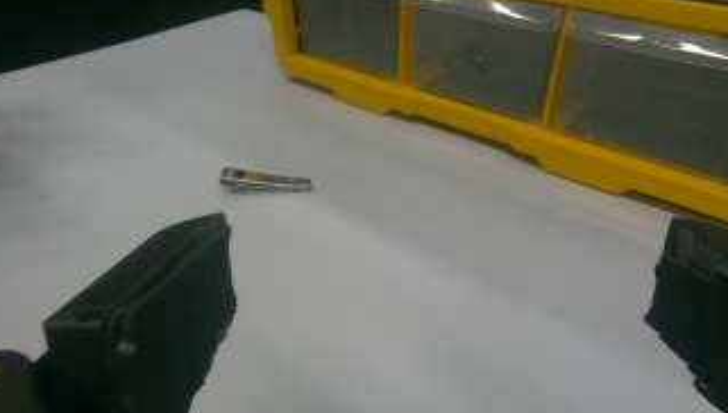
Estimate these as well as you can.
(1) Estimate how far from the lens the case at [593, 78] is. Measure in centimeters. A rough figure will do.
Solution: 30 centimeters.
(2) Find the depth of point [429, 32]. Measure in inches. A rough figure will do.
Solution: 14 inches.
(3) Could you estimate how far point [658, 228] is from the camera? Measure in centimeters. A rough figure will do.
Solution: 28 centimeters.
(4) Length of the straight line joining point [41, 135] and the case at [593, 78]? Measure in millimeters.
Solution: 405 millimeters.
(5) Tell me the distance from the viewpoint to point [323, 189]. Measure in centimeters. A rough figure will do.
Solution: 33 centimeters.
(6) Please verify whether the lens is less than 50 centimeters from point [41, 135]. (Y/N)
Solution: Y.
